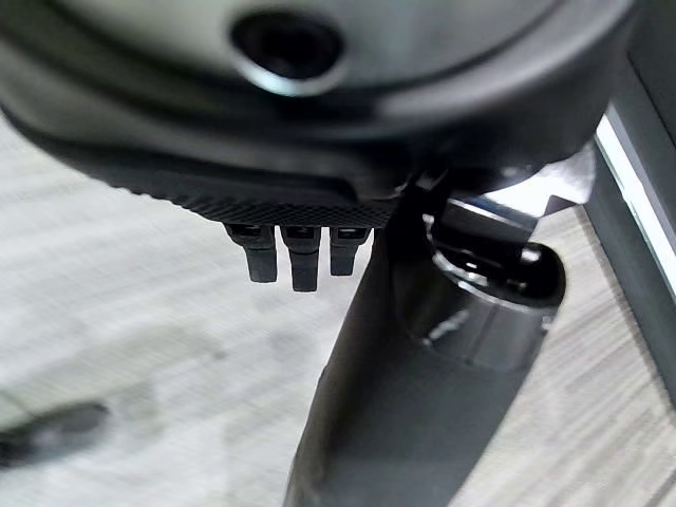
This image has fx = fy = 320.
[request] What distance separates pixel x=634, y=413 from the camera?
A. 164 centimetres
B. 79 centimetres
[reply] B
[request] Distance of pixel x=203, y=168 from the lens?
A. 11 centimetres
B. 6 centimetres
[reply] B
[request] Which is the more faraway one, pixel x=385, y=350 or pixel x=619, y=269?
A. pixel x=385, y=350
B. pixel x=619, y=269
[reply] B
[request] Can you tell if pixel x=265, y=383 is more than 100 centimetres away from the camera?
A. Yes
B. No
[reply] B
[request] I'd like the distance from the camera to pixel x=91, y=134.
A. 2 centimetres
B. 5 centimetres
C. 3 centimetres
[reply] B
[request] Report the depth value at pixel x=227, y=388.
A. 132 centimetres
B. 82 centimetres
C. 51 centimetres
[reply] C
